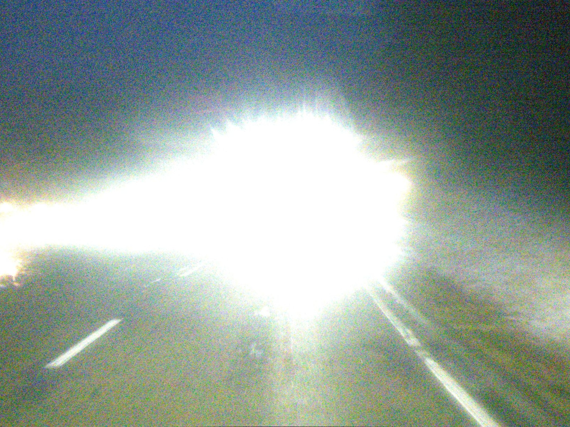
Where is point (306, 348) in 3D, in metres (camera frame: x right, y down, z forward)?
(0.21, 1.32, 11.98)

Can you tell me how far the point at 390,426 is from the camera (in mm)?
8223

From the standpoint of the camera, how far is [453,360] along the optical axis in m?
11.2

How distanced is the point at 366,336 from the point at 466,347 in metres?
2.36

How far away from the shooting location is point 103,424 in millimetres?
8086

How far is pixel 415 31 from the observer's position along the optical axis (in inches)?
1747

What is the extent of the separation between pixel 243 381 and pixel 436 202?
52425 mm

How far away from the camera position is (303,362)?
37.1ft

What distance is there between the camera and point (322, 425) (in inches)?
318

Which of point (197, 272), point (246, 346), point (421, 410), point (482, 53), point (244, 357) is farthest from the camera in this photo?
point (482, 53)

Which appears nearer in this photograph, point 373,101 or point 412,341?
point 412,341

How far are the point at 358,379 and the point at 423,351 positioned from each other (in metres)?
2.13

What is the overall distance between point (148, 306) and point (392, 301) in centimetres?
363

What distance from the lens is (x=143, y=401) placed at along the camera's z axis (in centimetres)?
906

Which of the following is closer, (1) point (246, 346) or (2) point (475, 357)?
(2) point (475, 357)

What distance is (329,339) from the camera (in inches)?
517

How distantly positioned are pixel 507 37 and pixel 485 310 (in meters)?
27.5

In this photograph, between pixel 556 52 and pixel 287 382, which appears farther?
pixel 556 52

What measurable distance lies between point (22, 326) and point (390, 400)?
19.4ft

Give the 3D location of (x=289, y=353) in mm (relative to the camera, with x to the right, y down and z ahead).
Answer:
(42, 1352, 11878)

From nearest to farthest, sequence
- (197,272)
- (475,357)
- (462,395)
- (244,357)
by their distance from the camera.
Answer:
(462,395) < (475,357) < (244,357) < (197,272)

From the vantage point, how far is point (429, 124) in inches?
2437

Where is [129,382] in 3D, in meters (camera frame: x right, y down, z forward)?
(-1.24, 1.34, 9.75)
